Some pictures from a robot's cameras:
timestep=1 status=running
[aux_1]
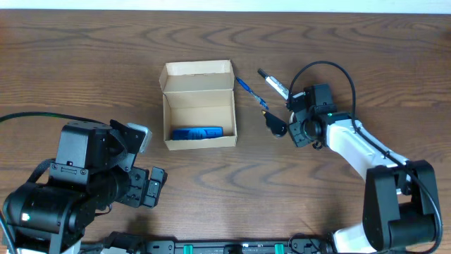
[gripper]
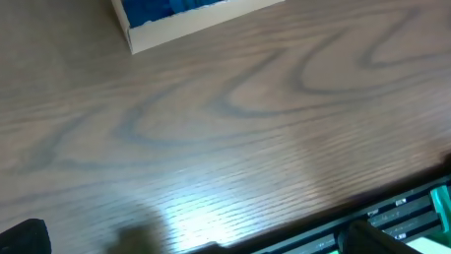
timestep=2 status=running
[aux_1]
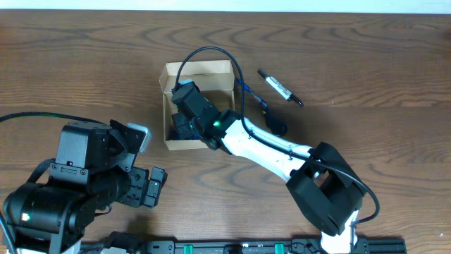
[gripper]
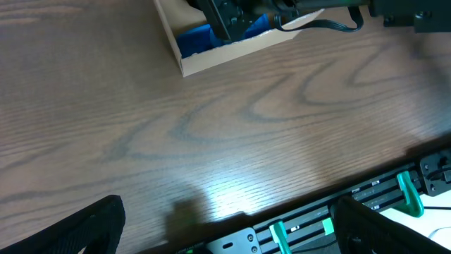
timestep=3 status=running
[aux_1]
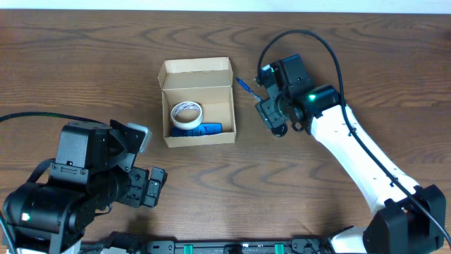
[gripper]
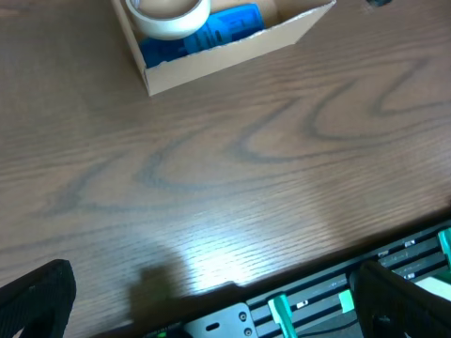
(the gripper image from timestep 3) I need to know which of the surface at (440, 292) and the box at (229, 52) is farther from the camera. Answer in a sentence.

Comparing the box at (229, 52) and the surface at (440, 292), the more distant object is the surface at (440, 292).

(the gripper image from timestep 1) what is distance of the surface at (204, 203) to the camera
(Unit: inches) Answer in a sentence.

The z-distance from the camera to the surface at (204, 203) is 14.4 inches.

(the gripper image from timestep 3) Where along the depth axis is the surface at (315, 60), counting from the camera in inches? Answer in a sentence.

Relative to the camera, the surface at (315, 60) sits at a depth of 15.3 inches.

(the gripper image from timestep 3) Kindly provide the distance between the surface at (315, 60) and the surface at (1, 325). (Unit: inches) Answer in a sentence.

The distance from the surface at (315, 60) to the surface at (1, 325) is 15.8 inches.

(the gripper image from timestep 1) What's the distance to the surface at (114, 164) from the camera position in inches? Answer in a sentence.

The surface at (114, 164) appears at a camera distance of 13.5 inches.

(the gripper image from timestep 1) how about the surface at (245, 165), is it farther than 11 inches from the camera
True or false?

True

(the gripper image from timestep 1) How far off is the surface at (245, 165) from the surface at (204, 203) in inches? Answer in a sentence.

Measured in 3D, the distance from the surface at (204, 203) to the surface at (245, 165) is 2.5 inches.

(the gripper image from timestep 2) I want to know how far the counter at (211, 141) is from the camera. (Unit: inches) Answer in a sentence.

The z-distance from the camera to the counter at (211, 141) is 14.2 inches.

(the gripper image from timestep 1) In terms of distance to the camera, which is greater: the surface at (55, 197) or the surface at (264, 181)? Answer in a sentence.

Of the surface at (55, 197) and the surface at (264, 181), the more remote from the camera is the surface at (264, 181).

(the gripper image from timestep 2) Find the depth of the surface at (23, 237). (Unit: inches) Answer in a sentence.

The estimated depth of the surface at (23, 237) from the camera is 12.8 inches.

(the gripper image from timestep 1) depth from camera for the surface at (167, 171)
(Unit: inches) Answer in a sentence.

The scene depth at the surface at (167, 171) is 14.0 inches.

